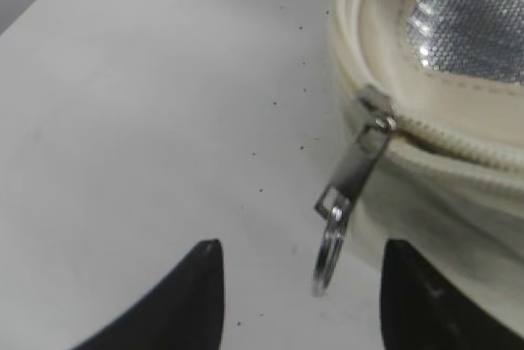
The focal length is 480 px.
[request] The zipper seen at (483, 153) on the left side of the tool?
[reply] no
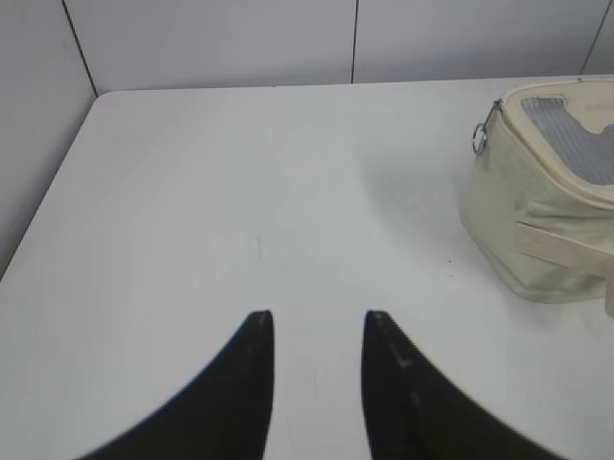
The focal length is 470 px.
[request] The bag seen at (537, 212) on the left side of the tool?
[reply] no
